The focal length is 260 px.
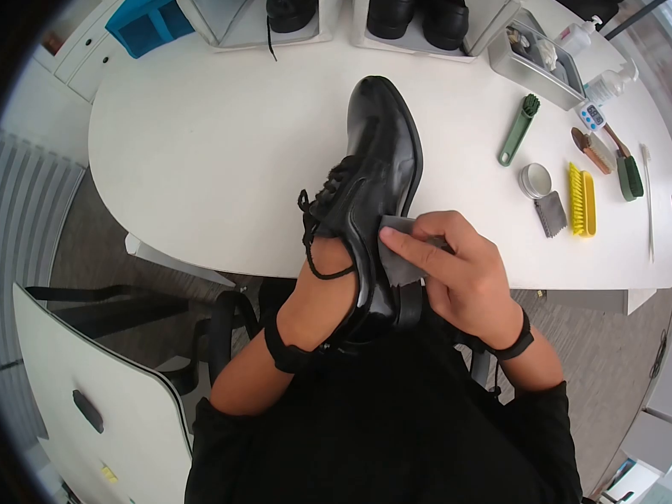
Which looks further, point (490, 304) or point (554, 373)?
point (554, 373)

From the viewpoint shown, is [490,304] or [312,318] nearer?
[490,304]

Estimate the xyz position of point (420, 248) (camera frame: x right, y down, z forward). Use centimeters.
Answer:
(6.5, -0.3, 19.6)

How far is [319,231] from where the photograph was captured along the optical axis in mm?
226

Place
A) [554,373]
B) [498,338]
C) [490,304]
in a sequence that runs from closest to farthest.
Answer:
1. [490,304]
2. [498,338]
3. [554,373]

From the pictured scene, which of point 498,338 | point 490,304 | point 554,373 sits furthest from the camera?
point 554,373

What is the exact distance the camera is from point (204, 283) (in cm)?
103.4

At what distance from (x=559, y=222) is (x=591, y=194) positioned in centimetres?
12.0

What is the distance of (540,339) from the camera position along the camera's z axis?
250 millimetres

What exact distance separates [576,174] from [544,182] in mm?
108

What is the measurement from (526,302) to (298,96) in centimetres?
125.2

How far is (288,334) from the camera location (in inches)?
8.93

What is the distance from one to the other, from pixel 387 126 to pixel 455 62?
0.944 feet

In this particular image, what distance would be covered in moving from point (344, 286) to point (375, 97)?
0.195 m

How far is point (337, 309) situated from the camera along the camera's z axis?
0.734 ft

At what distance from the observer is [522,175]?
31.8 cm

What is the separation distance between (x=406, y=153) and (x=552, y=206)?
0.295 meters

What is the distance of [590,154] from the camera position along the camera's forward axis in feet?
1.043

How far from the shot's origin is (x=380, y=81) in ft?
0.782

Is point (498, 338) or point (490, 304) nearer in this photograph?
point (490, 304)

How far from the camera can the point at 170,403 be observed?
300 millimetres

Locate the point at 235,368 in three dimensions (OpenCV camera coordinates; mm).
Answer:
(-116, 127, 255)

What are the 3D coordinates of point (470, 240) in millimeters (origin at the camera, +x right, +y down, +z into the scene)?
(102, -9, 181)
